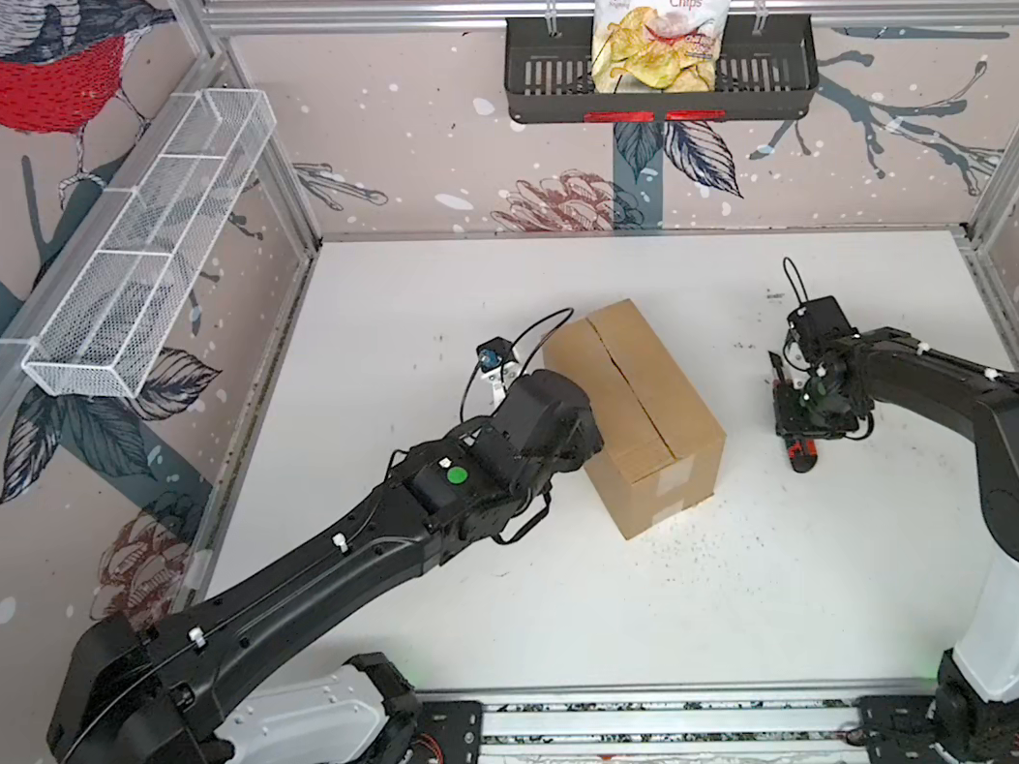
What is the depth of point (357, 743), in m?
0.614
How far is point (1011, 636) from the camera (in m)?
0.579
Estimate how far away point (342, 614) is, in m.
0.476
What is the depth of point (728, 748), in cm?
75.0
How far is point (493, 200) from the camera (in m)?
1.235
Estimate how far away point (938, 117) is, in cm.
110.9
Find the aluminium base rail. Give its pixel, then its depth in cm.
(678, 741), 75.6 cm
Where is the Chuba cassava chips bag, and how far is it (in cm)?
(645, 45), 89.0 cm
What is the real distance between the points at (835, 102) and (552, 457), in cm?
77.5
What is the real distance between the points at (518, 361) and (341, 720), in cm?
34.2
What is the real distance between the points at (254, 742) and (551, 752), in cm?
35.5
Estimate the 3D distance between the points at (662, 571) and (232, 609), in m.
0.543
